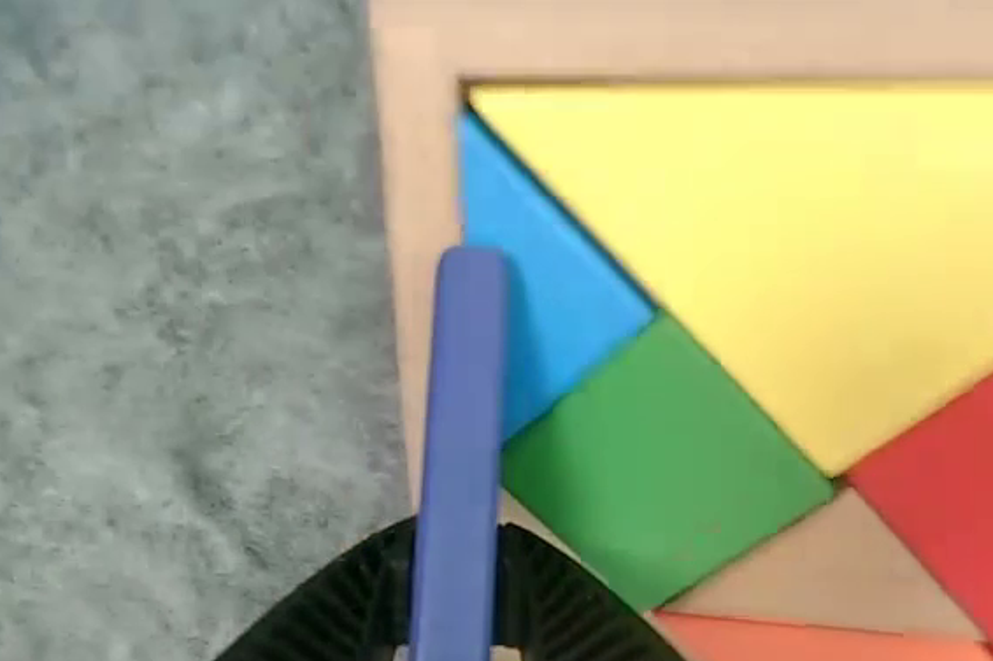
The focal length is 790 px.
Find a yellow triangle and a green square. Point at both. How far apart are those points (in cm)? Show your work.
Yellow triangle: pixel (853, 244), depth ≈ 10.0 cm
Green square: pixel (655, 469), depth ≈ 11.7 cm
Gap in the image plane ≈ 3.6 cm
Depth gap = 11.7 - 10.0 = 1.7 cm
Straight-line distance = √(gap in the image plane² + depth gap²) = √(3.6² + 1.7²) = 4.0 cm
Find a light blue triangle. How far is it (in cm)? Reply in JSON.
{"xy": [576, 307], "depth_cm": 10.8}
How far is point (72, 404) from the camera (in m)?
0.136
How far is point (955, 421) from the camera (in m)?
0.109
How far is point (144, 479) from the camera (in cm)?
14.2
